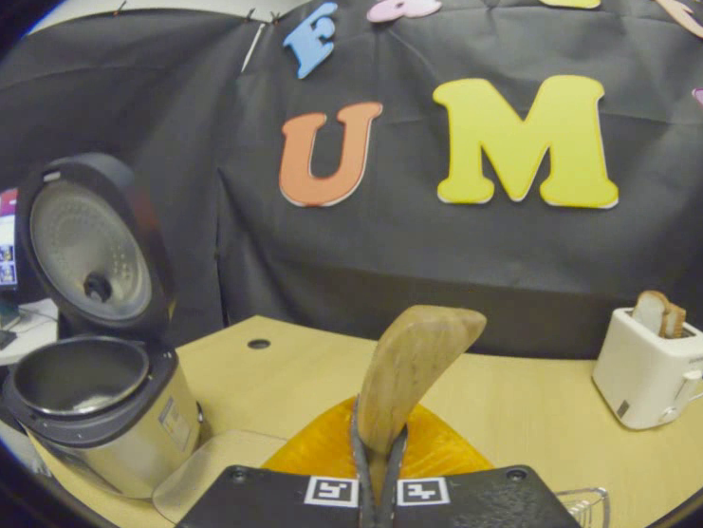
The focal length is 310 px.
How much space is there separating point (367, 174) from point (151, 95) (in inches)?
35.34

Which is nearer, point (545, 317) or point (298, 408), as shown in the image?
point (298, 408)

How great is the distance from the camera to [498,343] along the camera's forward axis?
586 mm

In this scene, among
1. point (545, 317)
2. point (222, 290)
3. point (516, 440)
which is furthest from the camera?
point (222, 290)

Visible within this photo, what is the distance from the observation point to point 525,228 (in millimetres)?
519

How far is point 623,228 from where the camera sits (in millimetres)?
393

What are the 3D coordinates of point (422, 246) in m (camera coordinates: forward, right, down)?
(0.652, 0.151, -0.044)

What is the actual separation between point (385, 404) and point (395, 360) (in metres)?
0.019

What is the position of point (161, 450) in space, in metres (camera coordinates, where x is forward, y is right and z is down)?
(0.197, -0.184, 0.191)

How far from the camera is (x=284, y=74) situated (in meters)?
0.918

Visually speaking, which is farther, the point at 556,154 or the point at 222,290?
the point at 222,290

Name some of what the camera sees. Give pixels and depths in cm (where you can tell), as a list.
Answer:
- open cooker [98, 411]
- clear rice container [197, 478]
- wooden table [529, 416]: 35.9 cm
- white toaster [653, 368]

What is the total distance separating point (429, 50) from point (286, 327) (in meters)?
0.914

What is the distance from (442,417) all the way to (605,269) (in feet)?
1.354

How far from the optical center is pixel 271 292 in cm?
98.6

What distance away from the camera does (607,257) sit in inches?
16.59

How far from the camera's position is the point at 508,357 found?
22.69 inches

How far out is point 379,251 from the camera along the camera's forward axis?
71.5 centimetres
